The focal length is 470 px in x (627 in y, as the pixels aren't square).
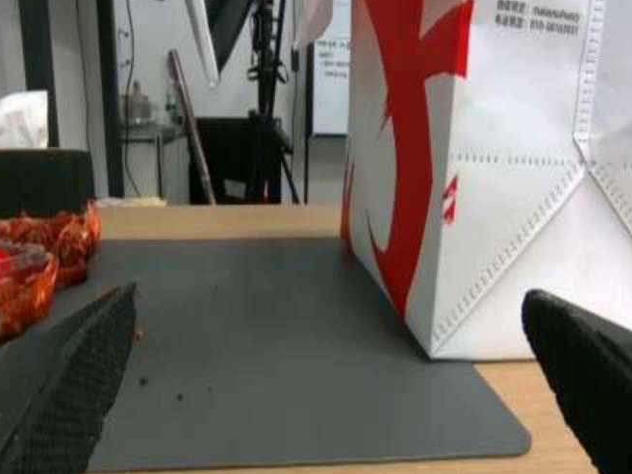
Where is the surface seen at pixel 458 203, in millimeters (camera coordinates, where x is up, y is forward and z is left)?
(14, 284, -84)

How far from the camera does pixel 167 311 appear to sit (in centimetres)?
36.8

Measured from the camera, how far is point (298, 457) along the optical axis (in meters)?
0.212

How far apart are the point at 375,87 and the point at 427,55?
7.9 cm

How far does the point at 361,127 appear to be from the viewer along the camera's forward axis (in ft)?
1.365

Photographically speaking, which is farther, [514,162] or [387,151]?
[387,151]

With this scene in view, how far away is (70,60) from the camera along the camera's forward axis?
3.502 ft

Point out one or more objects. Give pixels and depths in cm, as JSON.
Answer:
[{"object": "bag", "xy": [557, 123], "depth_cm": 29.3}, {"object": "mat", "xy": [258, 345], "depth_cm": 31.4}]

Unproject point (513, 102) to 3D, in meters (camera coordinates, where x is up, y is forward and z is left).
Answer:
(0.058, 0.284, -0.115)

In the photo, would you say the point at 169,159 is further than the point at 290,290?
Yes

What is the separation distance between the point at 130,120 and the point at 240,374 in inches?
69.52

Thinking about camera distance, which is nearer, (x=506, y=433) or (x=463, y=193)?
(x=506, y=433)

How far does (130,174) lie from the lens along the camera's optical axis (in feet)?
5.982

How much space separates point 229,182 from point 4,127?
2196 mm

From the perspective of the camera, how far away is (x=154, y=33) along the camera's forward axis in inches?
106.22

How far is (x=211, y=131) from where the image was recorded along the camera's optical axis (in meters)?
2.855

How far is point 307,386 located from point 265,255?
262 mm

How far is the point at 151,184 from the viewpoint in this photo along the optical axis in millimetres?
1890
